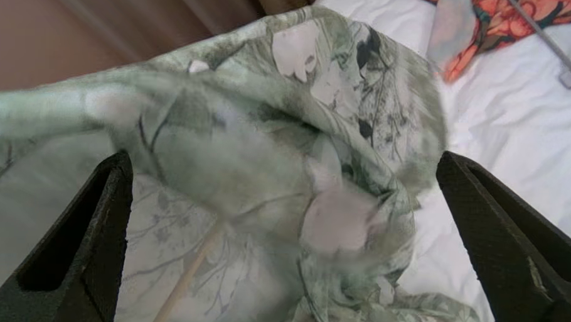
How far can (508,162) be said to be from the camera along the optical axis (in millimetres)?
686

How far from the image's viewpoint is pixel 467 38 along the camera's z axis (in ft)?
2.619

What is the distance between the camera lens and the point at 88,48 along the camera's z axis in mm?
1487

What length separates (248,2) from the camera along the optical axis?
182.8 centimetres

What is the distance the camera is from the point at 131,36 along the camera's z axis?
1595 millimetres

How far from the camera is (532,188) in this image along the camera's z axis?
0.651m

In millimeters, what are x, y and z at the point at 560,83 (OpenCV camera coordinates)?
(459, -128, 708)

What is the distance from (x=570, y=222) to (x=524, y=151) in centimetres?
13.1

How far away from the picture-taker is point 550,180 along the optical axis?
0.645 metres

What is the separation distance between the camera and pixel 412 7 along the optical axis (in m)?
0.923

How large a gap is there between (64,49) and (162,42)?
1.325ft

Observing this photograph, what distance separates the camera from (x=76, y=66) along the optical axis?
1.487 meters

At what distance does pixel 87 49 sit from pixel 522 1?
1.385 meters

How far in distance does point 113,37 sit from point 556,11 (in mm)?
1405

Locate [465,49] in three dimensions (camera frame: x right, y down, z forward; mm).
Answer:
(340, -210, 794)

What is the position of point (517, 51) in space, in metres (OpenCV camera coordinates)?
(0.421, -0.198, 0.768)

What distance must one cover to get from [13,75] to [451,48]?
1.396 meters

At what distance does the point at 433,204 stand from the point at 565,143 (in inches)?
8.60
